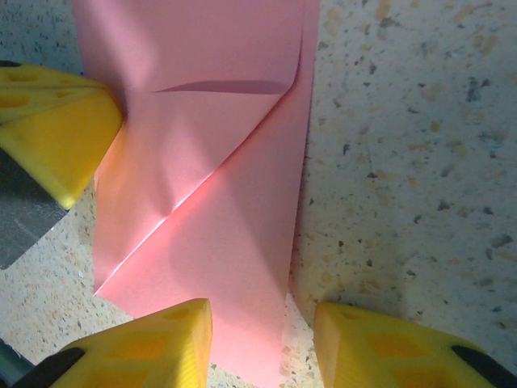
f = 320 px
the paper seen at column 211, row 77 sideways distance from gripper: Left 16 millimeters.
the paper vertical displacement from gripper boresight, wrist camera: Up 62 millimeters.
